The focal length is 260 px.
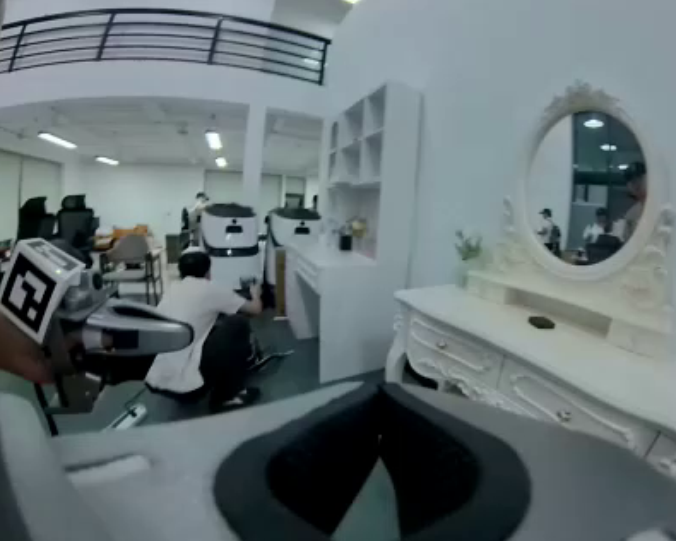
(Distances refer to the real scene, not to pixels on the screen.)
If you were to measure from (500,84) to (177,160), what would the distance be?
213.24 inches

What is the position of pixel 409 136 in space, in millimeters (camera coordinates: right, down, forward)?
(455, -886, 1514)

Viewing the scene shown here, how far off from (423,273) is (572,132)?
1139mm

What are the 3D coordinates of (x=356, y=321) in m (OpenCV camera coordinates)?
(0.124, 0.346, 1.747)

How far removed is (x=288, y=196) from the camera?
4370mm

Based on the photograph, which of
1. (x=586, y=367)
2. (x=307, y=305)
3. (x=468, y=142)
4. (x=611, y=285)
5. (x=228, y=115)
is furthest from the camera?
(x=228, y=115)

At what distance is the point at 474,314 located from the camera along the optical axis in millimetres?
813

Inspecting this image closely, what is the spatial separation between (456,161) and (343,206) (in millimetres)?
1264

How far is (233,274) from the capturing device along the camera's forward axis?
284.3cm

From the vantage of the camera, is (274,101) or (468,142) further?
(274,101)

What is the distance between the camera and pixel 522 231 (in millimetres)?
871

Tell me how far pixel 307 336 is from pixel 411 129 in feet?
6.819

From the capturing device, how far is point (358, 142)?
1859 millimetres

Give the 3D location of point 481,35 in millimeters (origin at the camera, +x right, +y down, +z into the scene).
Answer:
(743, -1299, 947)

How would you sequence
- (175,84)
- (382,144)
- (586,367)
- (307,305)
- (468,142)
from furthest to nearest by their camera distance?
(175,84) → (307,305) → (382,144) → (468,142) → (586,367)

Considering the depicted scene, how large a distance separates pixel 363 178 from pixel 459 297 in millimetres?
1173

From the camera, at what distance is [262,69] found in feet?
10.285

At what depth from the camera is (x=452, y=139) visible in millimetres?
1276

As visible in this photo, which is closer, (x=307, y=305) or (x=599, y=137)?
(x=599, y=137)

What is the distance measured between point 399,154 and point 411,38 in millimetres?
1091

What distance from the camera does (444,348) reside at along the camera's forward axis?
2.718 ft

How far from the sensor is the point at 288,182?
4319 millimetres

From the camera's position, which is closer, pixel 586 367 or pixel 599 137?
pixel 586 367
